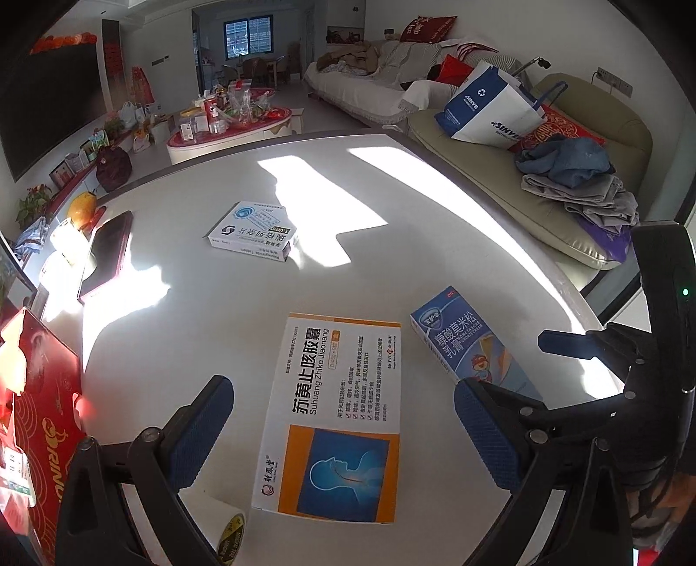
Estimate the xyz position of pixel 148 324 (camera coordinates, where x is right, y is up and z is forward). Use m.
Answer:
(-0.179, -0.022, 0.196)

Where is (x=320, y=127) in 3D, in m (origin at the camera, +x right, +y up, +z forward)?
(-0.204, 1.515, 1.977)

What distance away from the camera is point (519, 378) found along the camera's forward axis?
0.503 feet

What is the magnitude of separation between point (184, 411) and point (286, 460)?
71 millimetres

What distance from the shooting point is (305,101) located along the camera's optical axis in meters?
2.687

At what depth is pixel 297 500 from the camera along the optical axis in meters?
0.109

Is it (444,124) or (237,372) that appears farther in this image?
(444,124)

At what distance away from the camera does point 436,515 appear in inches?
4.75

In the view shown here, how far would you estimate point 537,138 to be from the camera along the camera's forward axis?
24.74 inches

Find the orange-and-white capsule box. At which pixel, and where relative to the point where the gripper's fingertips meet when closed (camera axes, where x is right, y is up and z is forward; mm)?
[335,418], offset (-4, -31, 7)

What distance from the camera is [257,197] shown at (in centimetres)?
31.2

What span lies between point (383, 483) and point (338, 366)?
0.074 meters

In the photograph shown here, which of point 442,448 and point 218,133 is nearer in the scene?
point 442,448

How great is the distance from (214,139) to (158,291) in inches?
45.70

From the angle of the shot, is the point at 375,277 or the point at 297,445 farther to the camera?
the point at 375,277

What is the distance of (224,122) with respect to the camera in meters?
1.022

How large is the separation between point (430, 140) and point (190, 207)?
2.862 ft

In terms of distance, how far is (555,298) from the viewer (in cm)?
23.0
